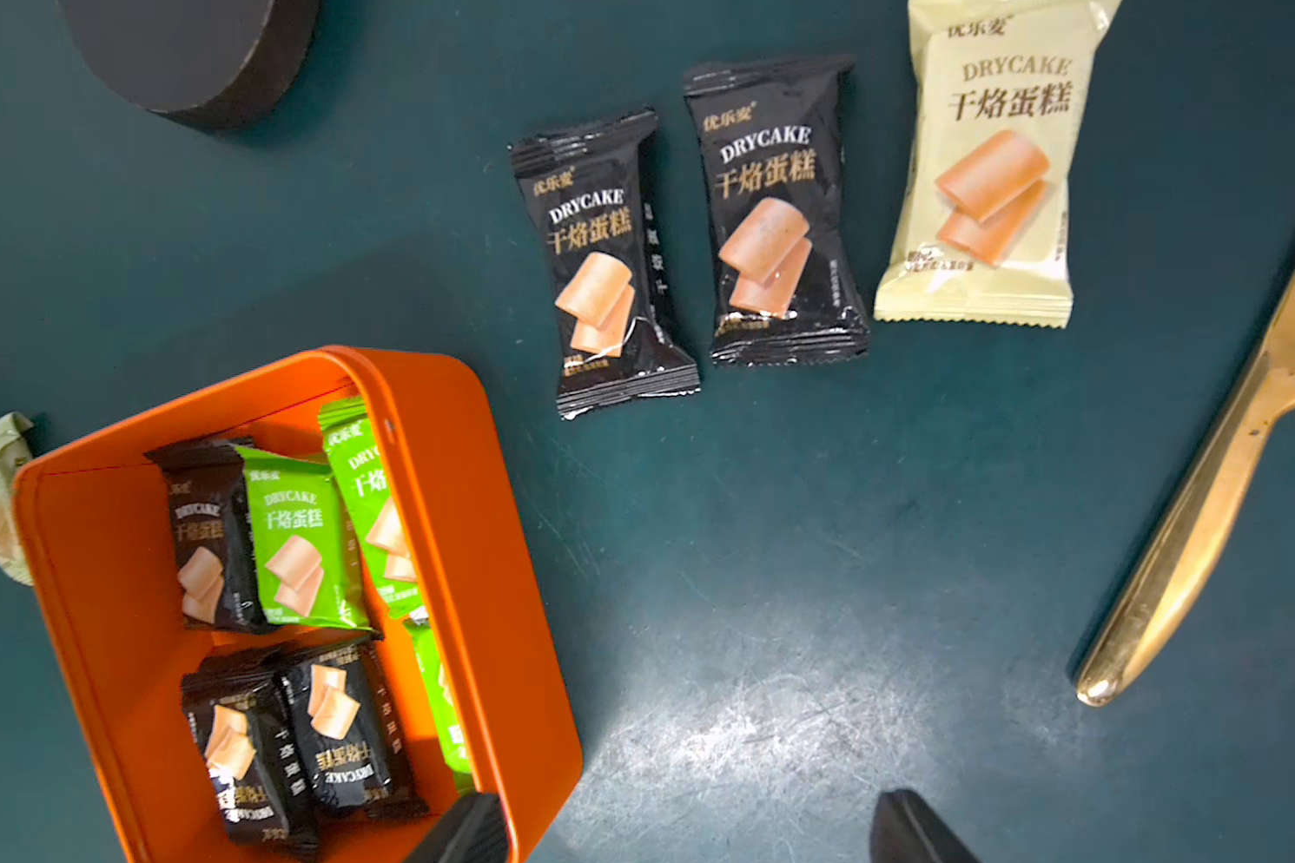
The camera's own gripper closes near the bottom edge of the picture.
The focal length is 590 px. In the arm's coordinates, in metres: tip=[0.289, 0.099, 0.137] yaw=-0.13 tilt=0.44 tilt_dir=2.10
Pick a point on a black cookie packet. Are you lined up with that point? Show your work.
Black cookie packet: pixel (791, 314)
Going straight down, the gripper lands at: (776, 611)
Gap right in the picture: about 0.004 m
Gap up in the picture: about 0.096 m
Picture right, in the arm's axes = (cos(yaw), sin(yaw)) = (cos(-0.13), sin(-0.13)) = (0.992, -0.130)
Picture up, in the arm's axes = (-sin(yaw), cos(yaw)) = (0.130, 0.992)
Move = gap right * picture right + gap up * picture up = 0.004 * (0.992, -0.130) + 0.096 * (0.130, 0.992) = (0.016, 0.095) m
Goal = tip + move = (0.289, 0.099) + (0.016, 0.095) = (0.305, 0.194) m
Distance to move = sqrt(0.016^2 + 0.095^2) = 0.096 m
Lined up (within 0.02 m)? 0.096 >= 0.02, so no
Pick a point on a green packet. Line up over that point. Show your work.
Green packet: pixel (300, 524)
Going straight down, the gripper lands at: (776, 611)
Gap right in the picture: about -0.202 m
Gap up in the picture: about 0.023 m
Picture right, in the arm's axes = (cos(yaw), sin(yaw)) = (cos(-0.13), sin(-0.13)) = (0.992, -0.130)
Picture up, in the arm's axes = (-sin(yaw), cos(yaw)) = (0.130, 0.992)
Move = gap right * picture right + gap up * picture up = -0.202 * (0.992, -0.130) + 0.023 * (0.130, 0.992) = (-0.197, 0.049) m
Goal = tip + move = (0.289, 0.099) + (-0.197, 0.049) = (0.092, 0.148) m
Distance to move = sqrt((-0.197)^2 + 0.049^2) = 0.203 m
Already lined up (within 0.02 m)? 0.203 >= 0.02, so no
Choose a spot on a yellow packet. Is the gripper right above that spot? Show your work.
Yellow packet: pixel (1000, 47)
Going straight down, the gripper lands at: (776, 611)
Gap right in the picture: about 0.058 m
Gap up in the picture: about 0.162 m
Picture right, in the arm's axes = (cos(yaw), sin(yaw)) = (cos(-0.13), sin(-0.13)) = (0.992, -0.130)
Picture up, in the arm's axes = (-sin(yaw), cos(yaw)) = (0.130, 0.992)
Move = gap right * picture right + gap up * picture up = 0.058 * (0.992, -0.130) + 0.162 * (0.130, 0.992) = (0.079, 0.153) m
Goal = tip + move = (0.289, 0.099) + (0.079, 0.153) = (0.368, 0.252) m
Distance to move = sqrt(0.079^2 + 0.153^2) = 0.172 m
Lined up (within 0.02 m)? 0.172 >= 0.02, so no
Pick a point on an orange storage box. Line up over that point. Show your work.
Orange storage box: pixel (91, 503)
Going straight down, the gripper lands at: (776, 611)
Gap right in the picture: about -0.295 m
Gap up in the picture: about 0.031 m
Picture right, in the arm's axes = (cos(yaw), sin(yaw)) = (cos(-0.13), sin(-0.13)) = (0.992, -0.130)
Picture up, in the arm's axes = (-sin(yaw), cos(yaw)) = (0.130, 0.992)
Move = gap right * picture right + gap up * picture up = -0.295 * (0.992, -0.130) + 0.031 * (0.130, 0.992) = (-0.289, 0.069) m
Goal = tip + move = (0.289, 0.099) + (-0.289, 0.069) = (0.000, 0.168) m
Distance to move = sqrt((-0.289)^2 + 0.069^2) = 0.297 m
Already lined up (within 0.02 m)? 0.297 >= 0.02, so no
